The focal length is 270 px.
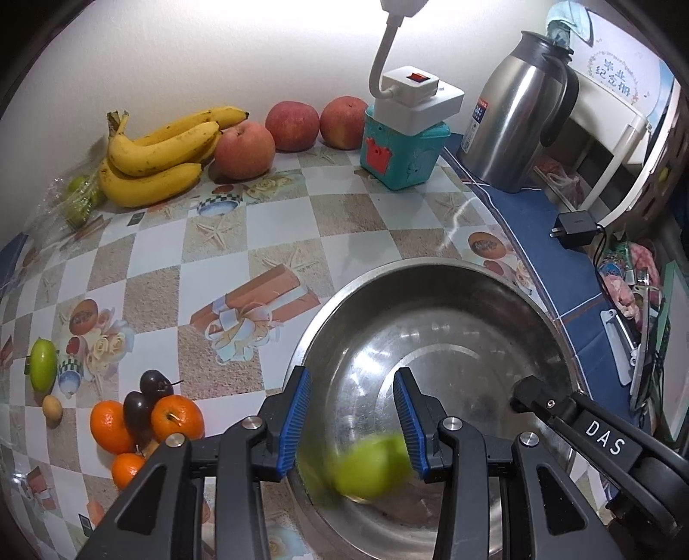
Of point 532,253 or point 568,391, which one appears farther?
point 532,253

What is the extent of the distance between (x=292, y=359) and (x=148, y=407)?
10.6cm

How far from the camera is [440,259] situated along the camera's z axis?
0.197 metres

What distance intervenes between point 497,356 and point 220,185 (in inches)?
13.33

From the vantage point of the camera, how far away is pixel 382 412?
0.169m

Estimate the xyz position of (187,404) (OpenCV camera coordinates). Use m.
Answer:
(-0.101, 0.063, 0.135)

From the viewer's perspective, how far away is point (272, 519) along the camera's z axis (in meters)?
0.124

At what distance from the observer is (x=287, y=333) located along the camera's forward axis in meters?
0.189

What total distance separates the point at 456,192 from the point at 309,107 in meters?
0.224

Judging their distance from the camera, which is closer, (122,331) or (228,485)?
(228,485)

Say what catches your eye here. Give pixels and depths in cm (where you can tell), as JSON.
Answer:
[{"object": "teal box", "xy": [401, 151], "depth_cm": 23.5}, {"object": "black charger", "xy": [575, 228]}, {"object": "large steel bowl", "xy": [431, 302], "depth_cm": 20.6}, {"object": "blurred green fruit", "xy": [373, 468]}, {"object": "steel kettle", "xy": [517, 112], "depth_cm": 23.4}, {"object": "small yellow fruit", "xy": [52, 408]}]

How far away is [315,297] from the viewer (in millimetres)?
204

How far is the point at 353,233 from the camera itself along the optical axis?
239mm

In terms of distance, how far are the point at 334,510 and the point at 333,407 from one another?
6.9cm

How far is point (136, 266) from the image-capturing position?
0.196 meters

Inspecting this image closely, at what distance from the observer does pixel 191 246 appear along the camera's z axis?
0.214 meters

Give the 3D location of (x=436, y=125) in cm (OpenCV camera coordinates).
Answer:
(9.3, -18.9, 22.3)

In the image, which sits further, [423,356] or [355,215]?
[355,215]
